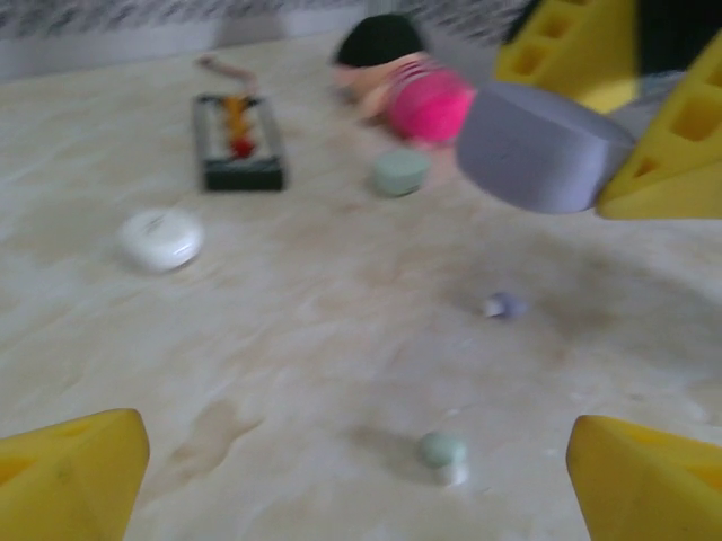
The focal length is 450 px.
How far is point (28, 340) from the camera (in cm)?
23.2
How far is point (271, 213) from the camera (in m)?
0.348
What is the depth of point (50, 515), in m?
0.067
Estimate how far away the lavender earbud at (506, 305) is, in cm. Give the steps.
True size ≈ 2.9 cm
Edges: (483, 305), (526, 305)
Size in pixels = 526 - 483 = 43 px
Distance from the camera = focal length × true size / size in pixels = 450 × 2.9 / 43 = 30.3 cm
